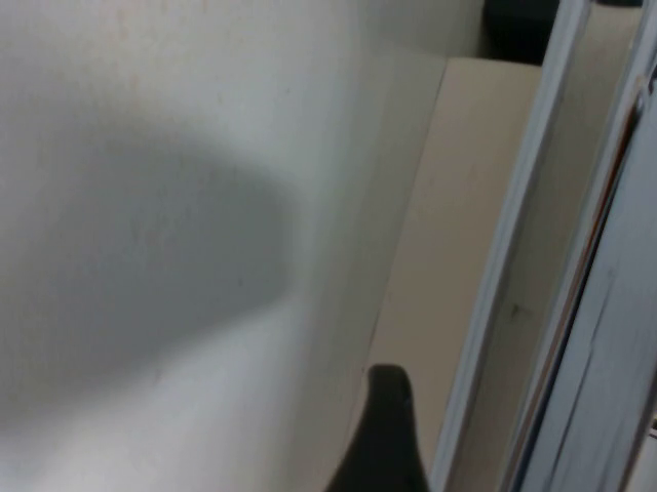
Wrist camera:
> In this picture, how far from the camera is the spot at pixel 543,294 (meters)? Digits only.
0.170
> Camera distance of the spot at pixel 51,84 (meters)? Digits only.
0.076
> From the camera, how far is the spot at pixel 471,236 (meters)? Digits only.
0.203
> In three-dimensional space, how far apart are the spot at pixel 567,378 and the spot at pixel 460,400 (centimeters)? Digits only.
3.3
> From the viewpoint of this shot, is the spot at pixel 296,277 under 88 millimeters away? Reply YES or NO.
NO
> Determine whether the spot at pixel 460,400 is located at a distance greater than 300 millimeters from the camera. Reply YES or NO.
NO
